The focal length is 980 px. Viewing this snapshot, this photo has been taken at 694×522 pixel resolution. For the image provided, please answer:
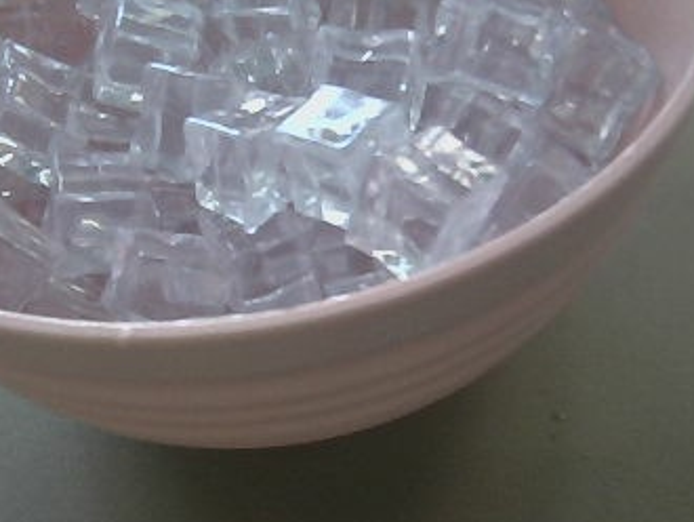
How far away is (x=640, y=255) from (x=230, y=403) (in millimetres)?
150

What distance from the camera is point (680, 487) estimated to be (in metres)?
0.23

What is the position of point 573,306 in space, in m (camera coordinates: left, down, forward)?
(-0.060, 0.012, 0.261)

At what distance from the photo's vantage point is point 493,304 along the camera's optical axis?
160 millimetres

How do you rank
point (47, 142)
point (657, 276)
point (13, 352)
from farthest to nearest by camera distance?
point (657, 276), point (47, 142), point (13, 352)

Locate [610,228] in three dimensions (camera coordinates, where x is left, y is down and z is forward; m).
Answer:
(-0.047, -0.006, 0.175)

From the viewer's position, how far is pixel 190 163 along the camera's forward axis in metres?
0.22

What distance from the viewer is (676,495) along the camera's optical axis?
22.4 cm

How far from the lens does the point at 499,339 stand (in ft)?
0.58

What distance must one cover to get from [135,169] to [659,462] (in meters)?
0.14

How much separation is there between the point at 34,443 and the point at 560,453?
13.3cm

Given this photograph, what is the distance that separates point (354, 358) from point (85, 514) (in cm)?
11.3

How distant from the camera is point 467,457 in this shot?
235mm

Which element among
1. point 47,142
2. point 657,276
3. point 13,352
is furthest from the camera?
point 657,276

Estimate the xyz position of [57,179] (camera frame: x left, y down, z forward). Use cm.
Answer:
(6.5, -1.8, 21.8)

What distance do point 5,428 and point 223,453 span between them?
60mm

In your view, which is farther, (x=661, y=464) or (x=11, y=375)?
(x=661, y=464)

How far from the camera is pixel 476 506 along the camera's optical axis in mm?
227

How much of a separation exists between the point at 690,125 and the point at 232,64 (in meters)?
0.14

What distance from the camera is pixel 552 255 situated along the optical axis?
0.16 metres

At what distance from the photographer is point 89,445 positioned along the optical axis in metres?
0.25

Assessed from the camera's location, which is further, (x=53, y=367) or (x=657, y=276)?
(x=657, y=276)
